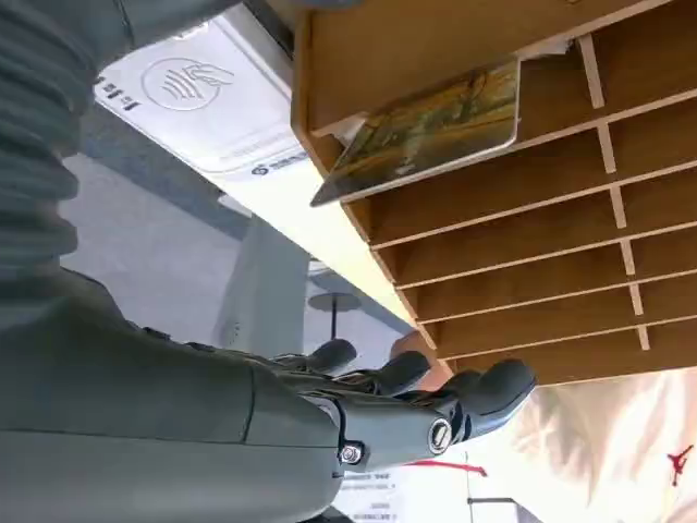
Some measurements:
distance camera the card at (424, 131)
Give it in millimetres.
Seen from the camera, the card at (424, 131) lies at a depth of 132 millimetres.
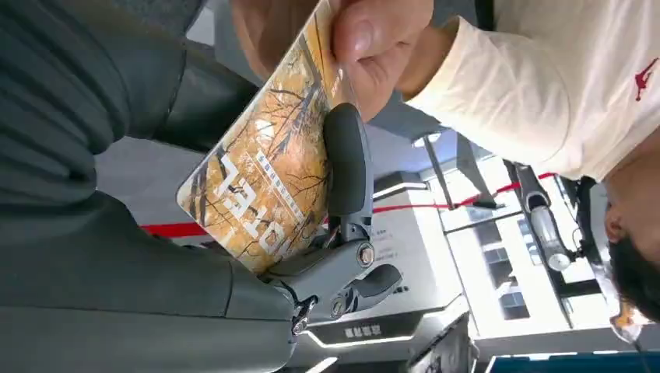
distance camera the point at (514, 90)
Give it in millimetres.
Seen from the camera, the point at (514, 90) lies at a depth of 495 millimetres.
